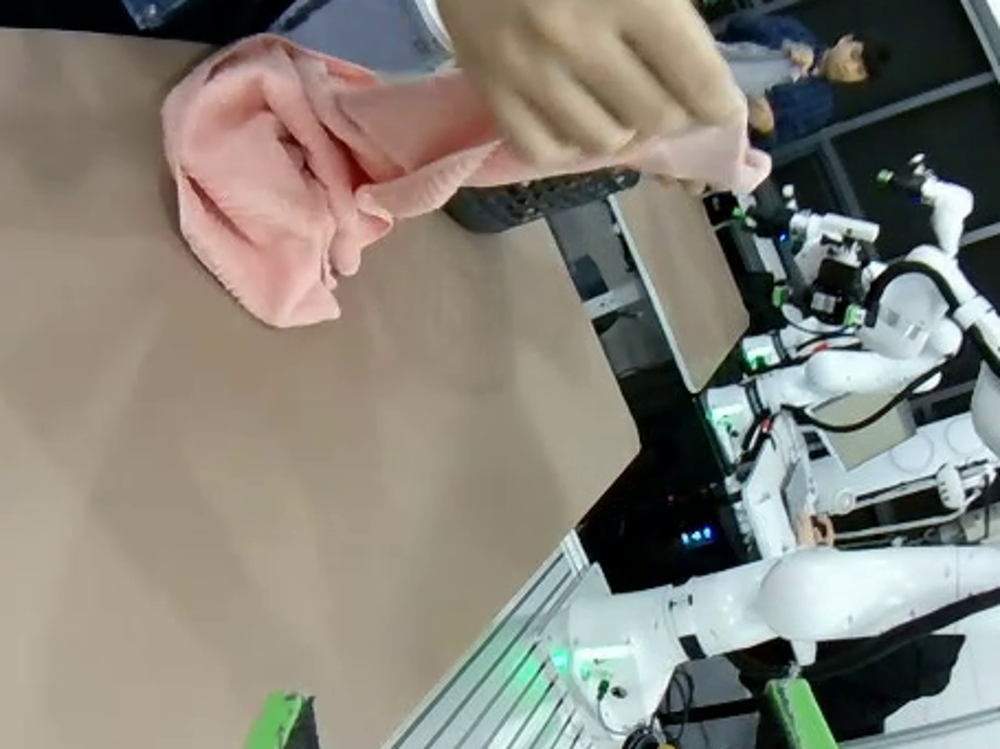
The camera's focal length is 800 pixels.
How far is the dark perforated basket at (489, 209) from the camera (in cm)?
93.9
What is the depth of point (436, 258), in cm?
84.1
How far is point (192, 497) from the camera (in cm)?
48.3
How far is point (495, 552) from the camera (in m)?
0.773
